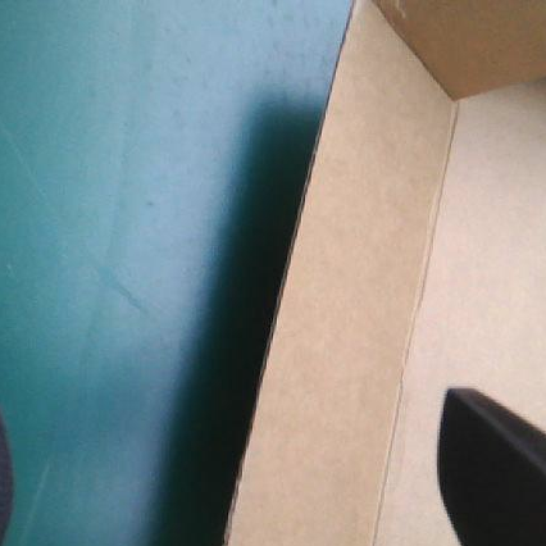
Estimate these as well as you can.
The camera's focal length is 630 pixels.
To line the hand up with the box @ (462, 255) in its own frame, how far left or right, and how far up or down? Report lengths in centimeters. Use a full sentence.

The alignment correction needed for the box @ (462, 255) in the tool frame is 11.5 cm to the right and 2.5 cm down.

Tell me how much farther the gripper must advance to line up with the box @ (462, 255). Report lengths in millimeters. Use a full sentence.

The gripper's remaining advance to be level with the box @ (462, 255) is 180 mm.

